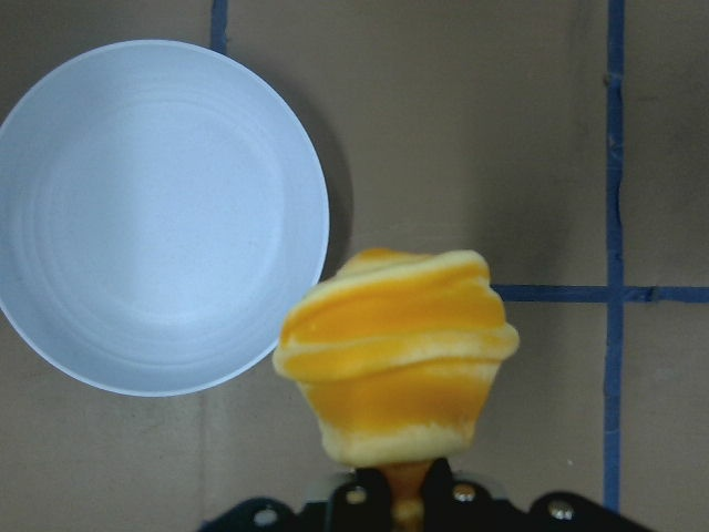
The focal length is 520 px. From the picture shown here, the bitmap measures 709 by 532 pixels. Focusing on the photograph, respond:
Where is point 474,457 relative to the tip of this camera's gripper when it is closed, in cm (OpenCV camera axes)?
(6.0, 5.9, 15.4)

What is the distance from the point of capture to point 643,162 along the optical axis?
1.025ft

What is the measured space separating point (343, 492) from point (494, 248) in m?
0.23

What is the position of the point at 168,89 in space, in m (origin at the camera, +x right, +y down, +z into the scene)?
(-0.111, -0.104, 0.304)

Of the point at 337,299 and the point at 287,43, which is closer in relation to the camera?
the point at 337,299

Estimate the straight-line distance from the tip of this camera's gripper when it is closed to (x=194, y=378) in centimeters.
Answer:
17.3

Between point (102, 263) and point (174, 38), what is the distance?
0.14 metres

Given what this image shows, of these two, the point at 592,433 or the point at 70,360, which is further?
the point at 592,433

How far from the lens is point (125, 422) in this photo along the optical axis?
0.32m

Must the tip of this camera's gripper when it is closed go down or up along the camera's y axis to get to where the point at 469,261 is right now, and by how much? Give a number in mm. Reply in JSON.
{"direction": "up", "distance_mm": 59}

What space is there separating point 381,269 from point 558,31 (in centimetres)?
24.7

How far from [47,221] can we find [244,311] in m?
0.13

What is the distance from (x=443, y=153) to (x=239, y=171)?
0.12m

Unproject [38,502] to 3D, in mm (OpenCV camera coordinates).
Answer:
(-198, 147, 318)

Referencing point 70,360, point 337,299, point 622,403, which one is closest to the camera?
point 337,299

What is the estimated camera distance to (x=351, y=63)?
1.029 ft

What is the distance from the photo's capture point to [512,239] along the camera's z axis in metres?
0.31

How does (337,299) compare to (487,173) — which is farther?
(487,173)

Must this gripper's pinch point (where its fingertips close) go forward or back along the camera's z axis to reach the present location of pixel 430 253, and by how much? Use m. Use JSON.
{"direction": "forward", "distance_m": 0.154}

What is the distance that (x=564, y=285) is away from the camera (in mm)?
313

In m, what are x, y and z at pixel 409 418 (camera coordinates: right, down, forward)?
(0.014, 0.040, 0.135)

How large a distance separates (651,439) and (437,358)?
0.25 m

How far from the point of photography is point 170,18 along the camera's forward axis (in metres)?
0.32

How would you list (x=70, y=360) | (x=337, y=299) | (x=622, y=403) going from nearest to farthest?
(x=337, y=299)
(x=70, y=360)
(x=622, y=403)

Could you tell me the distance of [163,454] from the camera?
0.32 m

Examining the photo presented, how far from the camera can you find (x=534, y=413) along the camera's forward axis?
0.31 metres

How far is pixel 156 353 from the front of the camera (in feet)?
1.01
